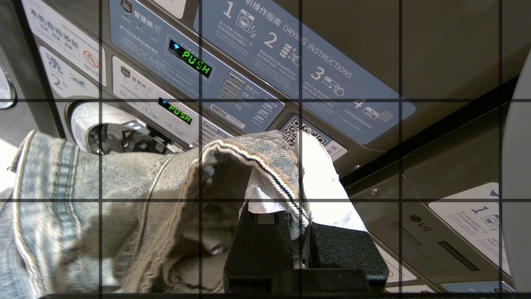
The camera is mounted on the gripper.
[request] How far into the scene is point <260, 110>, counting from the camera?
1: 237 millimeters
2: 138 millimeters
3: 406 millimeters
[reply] 3
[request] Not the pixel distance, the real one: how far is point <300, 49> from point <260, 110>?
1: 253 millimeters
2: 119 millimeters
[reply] 2
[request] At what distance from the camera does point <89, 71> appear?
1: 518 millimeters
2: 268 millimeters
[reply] 1
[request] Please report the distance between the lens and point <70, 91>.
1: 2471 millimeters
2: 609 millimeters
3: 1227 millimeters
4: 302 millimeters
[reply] 2
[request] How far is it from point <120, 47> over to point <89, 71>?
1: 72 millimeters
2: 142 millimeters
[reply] 2
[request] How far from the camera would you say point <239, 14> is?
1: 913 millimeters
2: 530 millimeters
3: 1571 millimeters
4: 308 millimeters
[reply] 4
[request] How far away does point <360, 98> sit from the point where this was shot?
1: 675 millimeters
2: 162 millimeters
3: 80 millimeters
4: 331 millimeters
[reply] 4
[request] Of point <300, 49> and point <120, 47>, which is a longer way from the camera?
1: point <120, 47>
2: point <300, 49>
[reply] 1
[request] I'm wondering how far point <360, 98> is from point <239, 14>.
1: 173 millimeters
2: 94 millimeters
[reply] 1
